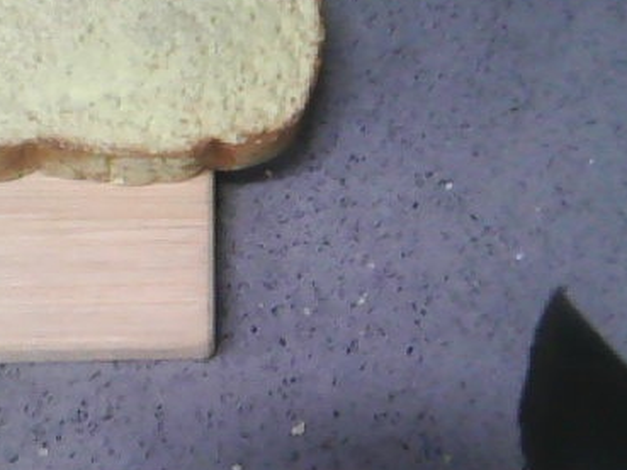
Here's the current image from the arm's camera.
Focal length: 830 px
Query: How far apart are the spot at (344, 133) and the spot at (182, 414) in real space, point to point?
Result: ~12.0 centimetres.
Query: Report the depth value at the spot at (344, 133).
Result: ~31.7 centimetres.
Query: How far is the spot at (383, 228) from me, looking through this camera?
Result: ~30.2 centimetres.
